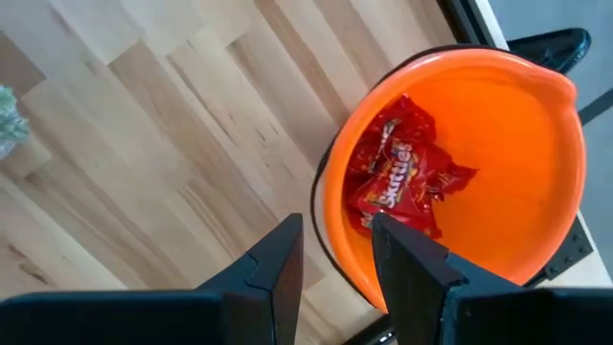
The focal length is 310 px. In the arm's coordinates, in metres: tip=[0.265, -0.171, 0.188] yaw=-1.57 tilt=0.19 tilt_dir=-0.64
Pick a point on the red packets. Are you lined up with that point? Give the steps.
Red packets: at (402, 182)
Spot straight below the gripper: (301, 149)
Gap right in the image ≈ 0.077 m
Gap up in the image ≈ -0.018 m
Image right, in the arm's axes = (cos(yaw), sin(yaw)) = (cos(-1.57), sin(-1.57)) = (0.001, -1.000)
Image up, in the arm's axes = (-sin(yaw), cos(yaw)) = (1.000, 0.001)
Move = gap right × image right + gap up × image up = 0.077 × (0.001, -1.000) + (-0.018) × (1.000, 0.001) = (-0.018, -0.077) m
Goal = tip + move = (0.265, -0.171) + (-0.018, -0.077) = (0.247, -0.248) m
Length of the move = √((-0.018)² + (-0.077)²) = 0.079 m
Lined up (within 0.02 m)? 0.079 ≥ 0.02, so no
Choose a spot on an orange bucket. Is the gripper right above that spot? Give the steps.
Orange bucket: at (517, 144)
Spot straight below the gripper: (301, 149)
Gap right in the image ≈ 0.154 m
Gap up in the image ≈ 0.015 m
Image right, in the arm's axes = (cos(yaw), sin(yaw)) = (cos(-1.57), sin(-1.57)) = (0.001, -1.000)
Image up, in the arm's axes = (-sin(yaw), cos(yaw)) = (1.000, 0.001)
Move = gap right × image right + gap up × image up = 0.154 × (0.001, -1.000) + 0.015 × (1.000, 0.001) = (0.015, -0.154) m
Goal = tip + move = (0.265, -0.171) + (0.015, -0.154) = (0.280, -0.325) m
Length of the move = √(0.015² + (-0.154)²) = 0.155 m
Lined up (within 0.02 m)? 0.155 ≥ 0.02, so no
